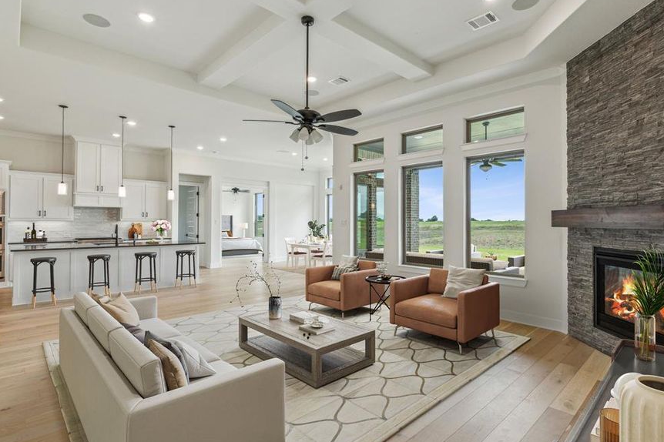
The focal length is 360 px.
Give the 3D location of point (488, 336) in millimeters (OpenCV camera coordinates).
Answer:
(1862, 1378, 4291)

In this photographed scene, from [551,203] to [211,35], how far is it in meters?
4.68

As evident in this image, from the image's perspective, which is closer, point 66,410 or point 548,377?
point 66,410

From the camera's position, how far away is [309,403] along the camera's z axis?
108 inches

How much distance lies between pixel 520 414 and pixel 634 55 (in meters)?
3.41

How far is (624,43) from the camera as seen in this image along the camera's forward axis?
3.50 metres

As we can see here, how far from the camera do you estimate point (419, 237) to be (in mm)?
6363

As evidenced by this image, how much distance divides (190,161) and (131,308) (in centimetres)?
754

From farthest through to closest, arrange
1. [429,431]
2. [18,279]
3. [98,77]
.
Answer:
[18,279], [98,77], [429,431]

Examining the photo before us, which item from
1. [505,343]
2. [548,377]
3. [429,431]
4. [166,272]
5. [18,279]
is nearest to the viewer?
[429,431]

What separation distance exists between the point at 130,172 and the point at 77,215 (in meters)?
1.61

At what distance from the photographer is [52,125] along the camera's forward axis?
7260 millimetres

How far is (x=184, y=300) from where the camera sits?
6298 millimetres

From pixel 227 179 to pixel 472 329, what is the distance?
8627 millimetres

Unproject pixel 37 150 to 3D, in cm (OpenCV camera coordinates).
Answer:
(-657, -157, 810)

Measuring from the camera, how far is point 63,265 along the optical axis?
6.32 metres

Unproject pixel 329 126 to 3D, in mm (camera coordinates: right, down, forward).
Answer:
(-31, -1083, 4157)

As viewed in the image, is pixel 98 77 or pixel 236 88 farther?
pixel 236 88

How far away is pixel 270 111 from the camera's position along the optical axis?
20.9 feet

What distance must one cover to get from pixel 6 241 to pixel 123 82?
5056mm

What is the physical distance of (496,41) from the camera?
448 cm

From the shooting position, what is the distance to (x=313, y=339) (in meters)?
3.11

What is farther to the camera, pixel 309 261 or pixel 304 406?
pixel 309 261
